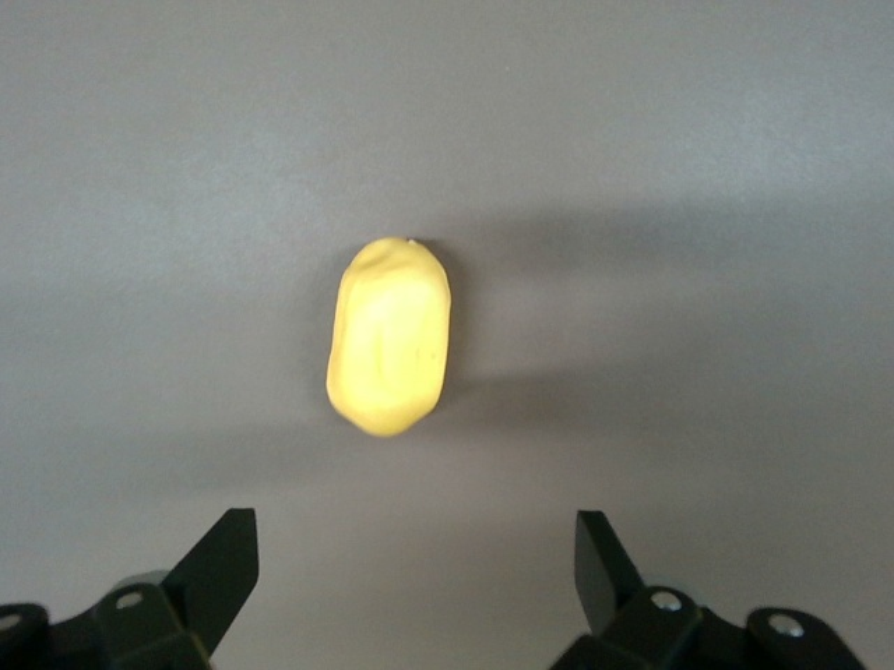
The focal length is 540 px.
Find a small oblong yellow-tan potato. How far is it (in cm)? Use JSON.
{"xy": [393, 307], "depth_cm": 23.2}
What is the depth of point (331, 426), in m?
0.29
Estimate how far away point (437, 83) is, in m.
0.25
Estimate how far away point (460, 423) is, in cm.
28.9
